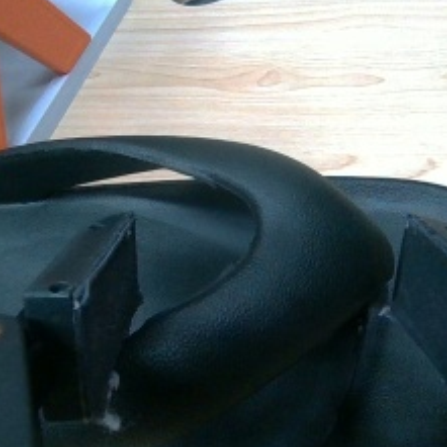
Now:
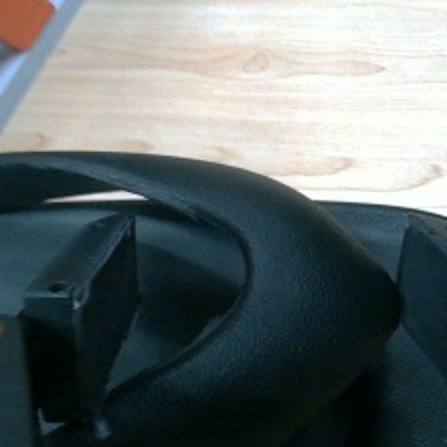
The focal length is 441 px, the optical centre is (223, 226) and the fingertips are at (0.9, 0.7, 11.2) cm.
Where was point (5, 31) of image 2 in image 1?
[51, 57]
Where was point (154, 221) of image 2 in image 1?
[172, 205]
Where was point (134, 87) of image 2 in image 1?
[161, 102]
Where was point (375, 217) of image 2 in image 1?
[379, 189]
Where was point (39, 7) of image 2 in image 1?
[78, 36]
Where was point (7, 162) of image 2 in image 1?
[56, 147]
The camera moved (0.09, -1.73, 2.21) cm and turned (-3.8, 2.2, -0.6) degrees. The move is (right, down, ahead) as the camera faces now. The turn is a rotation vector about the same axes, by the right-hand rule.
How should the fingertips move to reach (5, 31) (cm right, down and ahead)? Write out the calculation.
In image 1: (51, 57)
Lens distortion: small
Without the rotation = (51, 57) rotated by (3.8, -2.2, 0.6) degrees = (28, 17)
Parallax in x = 28 - 5 = 23 px
Pixels from centre = 28 - 223 = -195 px
Depth = (focal length × move right - pixels from centre × move ahead) / parallax = (441 × 0.09 - (-195) × 2.21) / 23 = (39.69 - (-430.95)) / 23 = 470.64 / 23 = 20.5 cm
Right of the camera ≈ -10.3 cm
Down from the camera ≈ -9.1 cm
From the fingertips = (right, down, depth) - fingertips = (-10.3, -9.1, 20.5) - (0.9, 0.7, 11.2) = (-11.2, -9.8, 9.3) cm
Would the fingertips close on that exact spot? no
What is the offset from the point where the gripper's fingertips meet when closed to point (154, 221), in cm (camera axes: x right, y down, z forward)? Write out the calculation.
In image 1: (172, 205)
Lens distortion: small
Without the rotation = (172, 205) rotated by (3.8, -2.2, 0.6) degrees = (155, 175)
Parallax in y = 175 - 221 = -46 px
Pixels from centre = 175 - 226 = -51 px
Depth = (focal length × move down - pixels from centre × move ahead) / parallax = (441 × (-1.73) - (-51) × 2.21) / (-46) = (-762.93 - (-112.71)) / (-46) = -650.22 / (-46) = 14.1 cm
Right of the camera = (x - centre x) × depth / focal length = (154 - 223) × 14.1 / 441 = -2.2 cm
Down from the camera = (y - centre y) × depth / focal length = (221 - 226) × 14.1 / 441 = -0.2 cm
From the fingertips = (right, down, depth) - fingertips = (-2.2, -0.2, 14.1) - (0.9, 0.7, 11.2) = (-3.1, -0.9, 2.9) cm
Would the fingertips close on that exact spot? no
